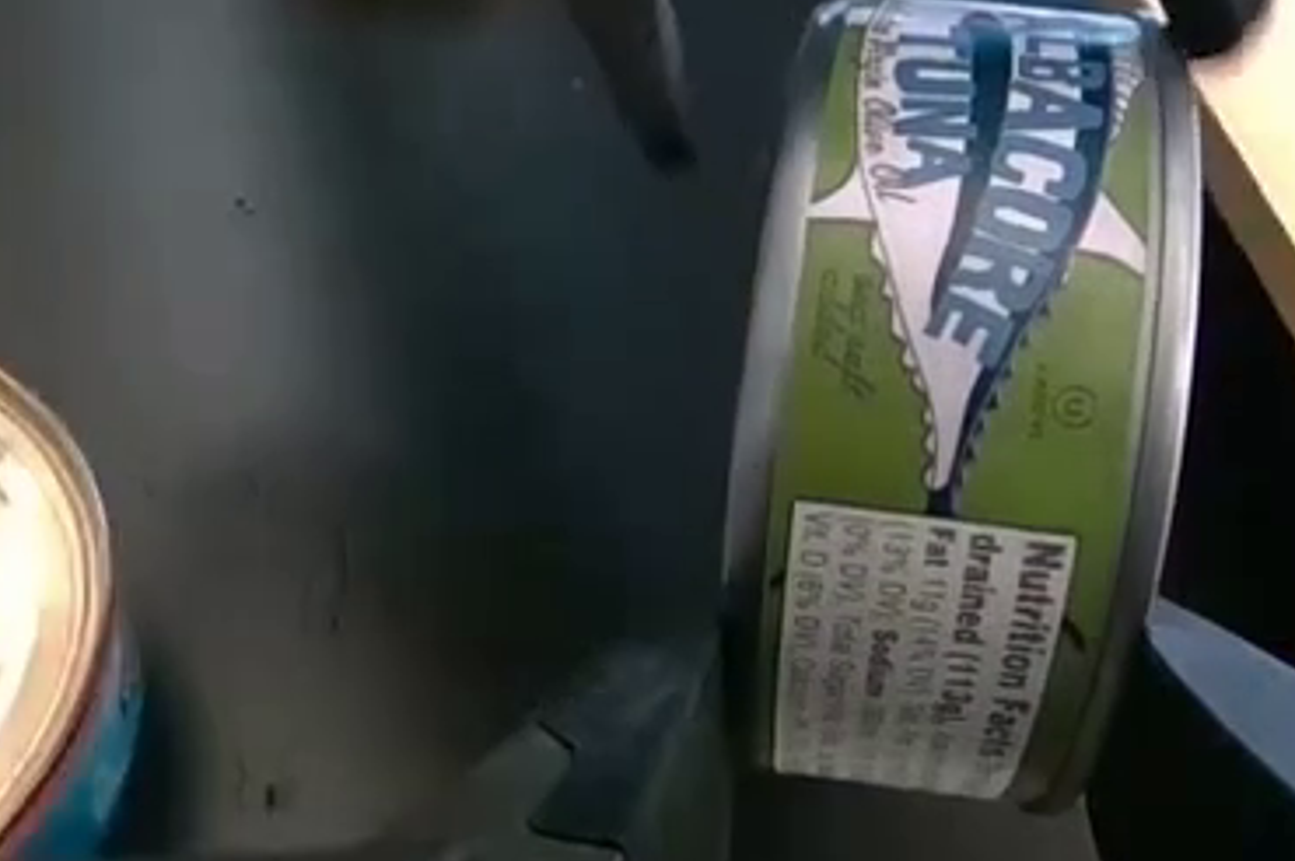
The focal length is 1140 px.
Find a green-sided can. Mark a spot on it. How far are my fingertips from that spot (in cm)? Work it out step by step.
Where the fingertips would meet: pixel (924, 626), depth ≈ 10.9 cm
Green-sided can: pixel (978, 264), depth ≈ 8.8 cm
Forward = object depth - fingertip depth = 8.8 - 10.9 = -2.1 cm
Right of the fingertips ≈ 0.2 cm
Down from the fingertips ≈ -3.2 cm
Total distance = √(forward² + right² + down²) = √((-2.1)² + 0.2² + (-3.2)²) = 3.8 cm
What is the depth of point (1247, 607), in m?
0.229
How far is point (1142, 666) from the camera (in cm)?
8.6
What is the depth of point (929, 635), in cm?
9.1
